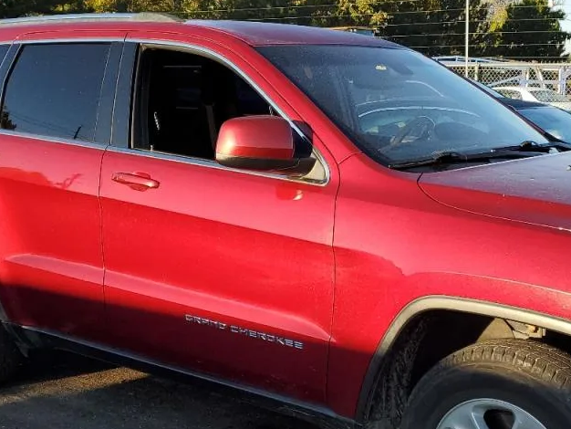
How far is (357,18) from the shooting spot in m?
50.1

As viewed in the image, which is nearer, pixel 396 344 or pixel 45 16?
pixel 396 344

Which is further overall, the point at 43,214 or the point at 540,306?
the point at 43,214

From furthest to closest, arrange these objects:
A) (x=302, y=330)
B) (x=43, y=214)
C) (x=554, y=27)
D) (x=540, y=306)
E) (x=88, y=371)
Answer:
(x=554, y=27), (x=88, y=371), (x=43, y=214), (x=302, y=330), (x=540, y=306)

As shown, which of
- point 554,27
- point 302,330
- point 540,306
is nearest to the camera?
point 540,306

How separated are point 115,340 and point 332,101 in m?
1.50

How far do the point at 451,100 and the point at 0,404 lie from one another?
2807 millimetres

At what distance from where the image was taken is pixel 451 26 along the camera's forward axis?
50510mm

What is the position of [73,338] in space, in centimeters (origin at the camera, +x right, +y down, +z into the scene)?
(-101, 59, 435)

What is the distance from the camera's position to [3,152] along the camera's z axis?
177 inches

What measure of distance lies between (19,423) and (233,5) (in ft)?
156

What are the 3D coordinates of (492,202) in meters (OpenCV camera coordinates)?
(0.70, -0.04, 3.03)

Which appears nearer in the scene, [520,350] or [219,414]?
[520,350]

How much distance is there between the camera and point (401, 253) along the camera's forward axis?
3.11 m

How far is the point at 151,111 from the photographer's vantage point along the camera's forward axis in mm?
4140

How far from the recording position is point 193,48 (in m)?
3.98

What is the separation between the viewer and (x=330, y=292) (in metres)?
3.31

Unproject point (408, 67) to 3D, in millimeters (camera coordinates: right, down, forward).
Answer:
(591, -704, 4347)

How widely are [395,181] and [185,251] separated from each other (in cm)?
100

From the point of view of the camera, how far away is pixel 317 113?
354 cm

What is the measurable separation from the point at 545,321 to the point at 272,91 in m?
1.50

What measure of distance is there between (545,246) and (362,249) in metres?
0.68

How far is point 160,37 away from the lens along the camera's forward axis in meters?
4.09
